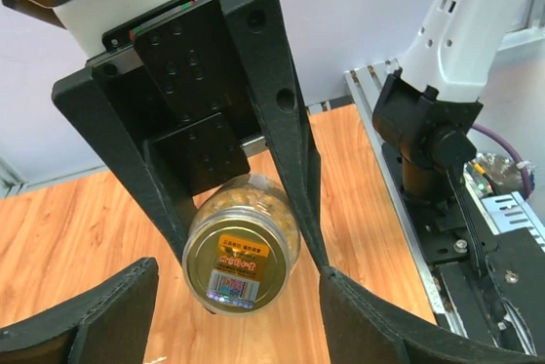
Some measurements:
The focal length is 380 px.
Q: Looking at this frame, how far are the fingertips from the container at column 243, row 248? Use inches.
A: roughly 0.6 in
